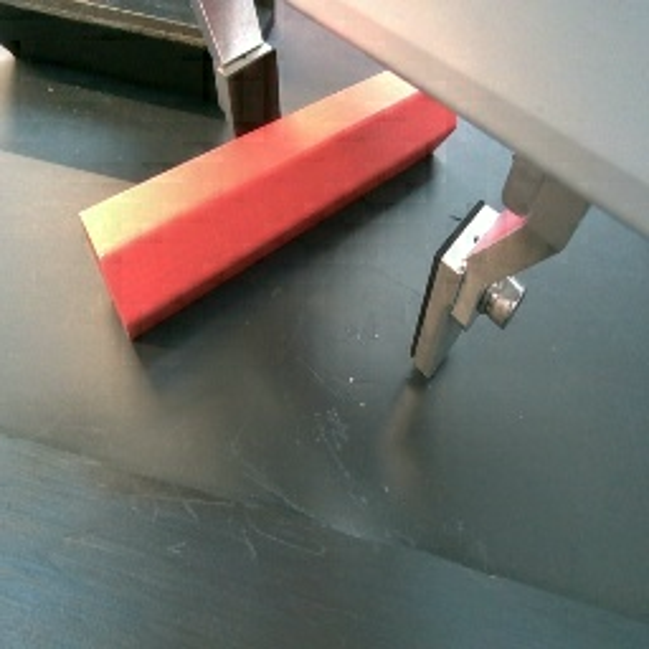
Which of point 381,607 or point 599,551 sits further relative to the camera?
point 599,551

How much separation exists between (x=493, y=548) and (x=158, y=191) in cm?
12.8

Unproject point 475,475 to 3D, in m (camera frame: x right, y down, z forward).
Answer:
(0.047, 0.034, 0.117)

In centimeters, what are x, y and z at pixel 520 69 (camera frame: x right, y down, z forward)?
(3.1, -2.9, 6.0)

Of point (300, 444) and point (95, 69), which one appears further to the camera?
point (95, 69)

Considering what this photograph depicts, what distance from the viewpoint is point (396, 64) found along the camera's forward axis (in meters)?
0.07

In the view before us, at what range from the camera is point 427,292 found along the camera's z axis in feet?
0.40

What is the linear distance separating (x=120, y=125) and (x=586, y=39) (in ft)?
0.61

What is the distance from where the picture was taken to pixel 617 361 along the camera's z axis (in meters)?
0.14

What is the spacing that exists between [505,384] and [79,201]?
17.0cm

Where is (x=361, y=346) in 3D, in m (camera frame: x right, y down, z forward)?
(0.015, 0.006, 0.136)

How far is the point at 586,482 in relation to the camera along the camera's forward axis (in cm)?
11.9

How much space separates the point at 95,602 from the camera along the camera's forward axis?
0.07 meters

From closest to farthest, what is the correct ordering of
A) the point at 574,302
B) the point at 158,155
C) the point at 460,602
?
the point at 460,602
the point at 574,302
the point at 158,155

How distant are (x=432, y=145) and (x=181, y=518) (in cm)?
15.0

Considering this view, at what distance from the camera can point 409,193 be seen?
17.6 centimetres

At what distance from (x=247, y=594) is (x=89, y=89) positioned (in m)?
0.20

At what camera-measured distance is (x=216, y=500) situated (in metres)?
0.10

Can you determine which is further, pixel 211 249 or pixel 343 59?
pixel 343 59

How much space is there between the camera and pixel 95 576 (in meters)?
0.07

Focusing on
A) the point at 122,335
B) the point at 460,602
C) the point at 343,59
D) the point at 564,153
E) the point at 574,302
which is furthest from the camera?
the point at 343,59

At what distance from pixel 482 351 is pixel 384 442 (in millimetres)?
47

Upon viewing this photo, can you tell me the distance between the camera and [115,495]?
8.9 cm
